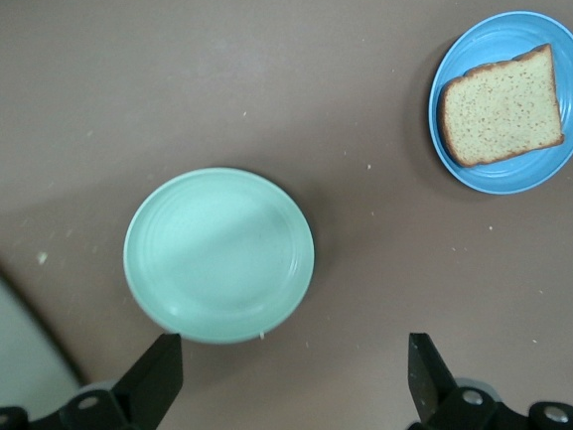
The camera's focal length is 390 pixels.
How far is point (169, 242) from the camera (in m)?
0.413
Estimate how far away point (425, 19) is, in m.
0.411
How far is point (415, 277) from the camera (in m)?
0.480
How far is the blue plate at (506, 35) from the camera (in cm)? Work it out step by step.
Physical span ≈ 19.9 cm
Edge pixels: (469, 186), (552, 19)
Span in pixels = √((552 - 469)² + (186 - 19)²) = 186 px
Depth = focal length × physical span / span in pixels = 390 × 19.9 / 186 = 41.7 cm
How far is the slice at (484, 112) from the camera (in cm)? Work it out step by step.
Physical span ≈ 13.8 cm
Edge pixels: (440, 125), (555, 93)
Span in pixels = √((555 - 440)² + (125 - 93)²) = 119 px
Depth = focal length × physical span / span in pixels = 390 × 13.8 / 119 = 45.2 cm
